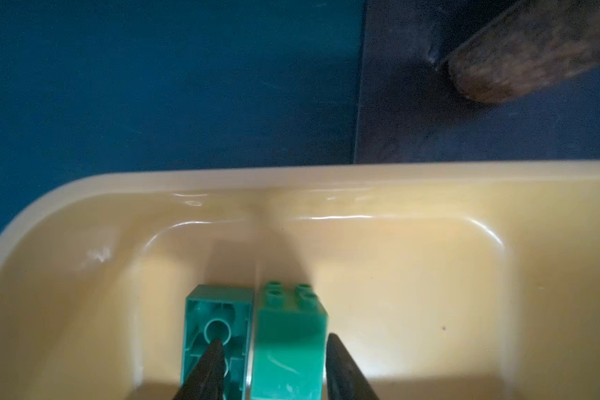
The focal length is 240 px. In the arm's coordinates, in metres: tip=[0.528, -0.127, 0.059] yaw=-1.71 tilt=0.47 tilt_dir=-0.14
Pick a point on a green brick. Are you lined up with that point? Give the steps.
Green brick: pixel (288, 347)
Where the gripper would land: (270, 343)
Gap right in the image ~ 0.007 m
Gap up in the image ~ -0.001 m
Image right, in the arm's axes = (cos(yaw), sin(yaw)) = (cos(-1.71), sin(-1.71)) = (-0.139, -0.990)
Image up, in the arm's axes = (-sin(yaw), cos(yaw)) = (0.990, -0.139)
Move = gap right * image right + gap up * image up = 0.007 * (-0.139, -0.990) + (-0.001) * (0.990, -0.139) = (-0.002, -0.007) m
Target = tip + move = (0.528, -0.127) + (-0.002, -0.007) = (0.526, -0.134) m
Length of the move = sqrt((-0.002)**2 + (-0.007)**2) = 0.007 m
Lined up (within 0.02 m)? 0.007 < 0.02, so yes
